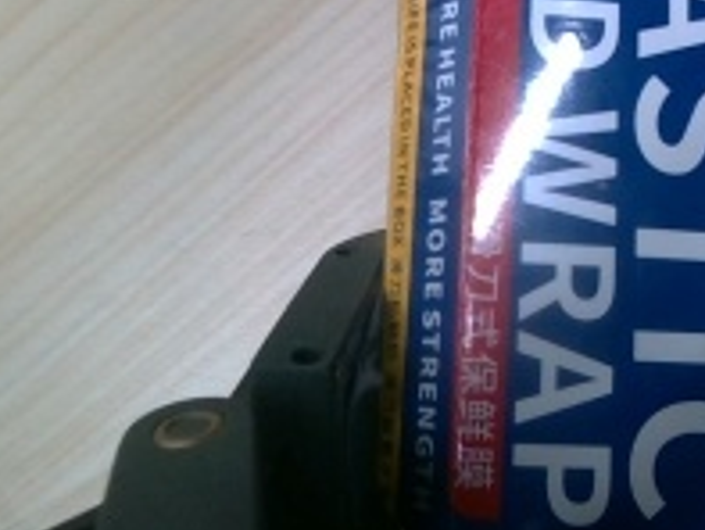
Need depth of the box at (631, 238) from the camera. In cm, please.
About 8.0 cm
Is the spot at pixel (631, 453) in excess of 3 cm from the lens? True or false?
True
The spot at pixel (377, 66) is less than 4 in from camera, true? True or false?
False
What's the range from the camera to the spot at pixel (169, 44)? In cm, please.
About 22.2 cm
